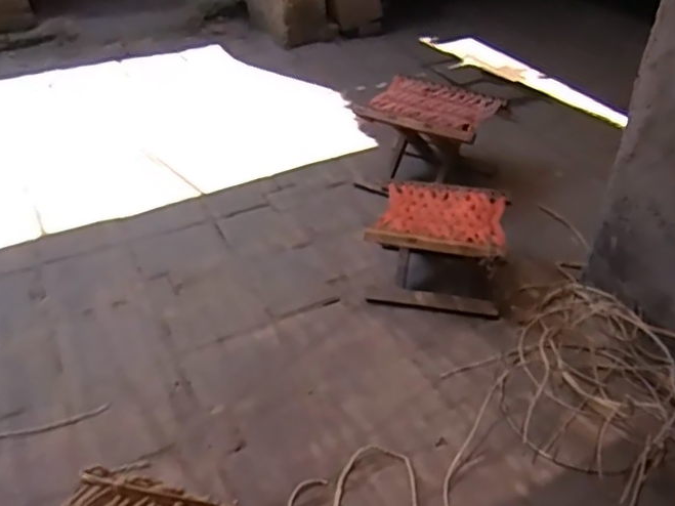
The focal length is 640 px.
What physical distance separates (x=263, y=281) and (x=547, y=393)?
0.66 metres

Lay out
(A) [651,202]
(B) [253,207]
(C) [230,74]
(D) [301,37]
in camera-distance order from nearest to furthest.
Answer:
(A) [651,202] < (B) [253,207] < (C) [230,74] < (D) [301,37]

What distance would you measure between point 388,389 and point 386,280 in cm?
29.8

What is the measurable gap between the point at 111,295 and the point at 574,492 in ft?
3.34

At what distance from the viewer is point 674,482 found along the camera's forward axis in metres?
1.07

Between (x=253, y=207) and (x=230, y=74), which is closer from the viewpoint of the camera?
(x=253, y=207)

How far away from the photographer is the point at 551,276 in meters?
1.47

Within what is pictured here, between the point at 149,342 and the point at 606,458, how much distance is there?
0.89 metres

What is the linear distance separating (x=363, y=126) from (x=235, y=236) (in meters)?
0.68

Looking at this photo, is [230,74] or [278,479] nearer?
[278,479]

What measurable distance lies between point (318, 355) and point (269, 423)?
186mm

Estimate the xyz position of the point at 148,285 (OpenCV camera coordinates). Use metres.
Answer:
(-0.426, 0.073, 1.453)

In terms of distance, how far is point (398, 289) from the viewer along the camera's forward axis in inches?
55.82

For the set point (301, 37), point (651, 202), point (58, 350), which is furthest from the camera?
point (301, 37)

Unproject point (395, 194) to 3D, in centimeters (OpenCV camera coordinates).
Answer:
(13.0, -13.1, 141.3)

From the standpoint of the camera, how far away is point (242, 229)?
1630 mm

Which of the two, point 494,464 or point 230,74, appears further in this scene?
point 230,74

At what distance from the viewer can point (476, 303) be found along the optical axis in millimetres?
1361

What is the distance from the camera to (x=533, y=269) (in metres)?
1.49

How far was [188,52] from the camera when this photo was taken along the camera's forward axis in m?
2.63

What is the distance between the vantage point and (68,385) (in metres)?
1.23

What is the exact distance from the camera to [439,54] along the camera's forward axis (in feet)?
9.06

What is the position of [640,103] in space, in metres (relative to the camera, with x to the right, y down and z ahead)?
(0.539, -0.265, 1.110)
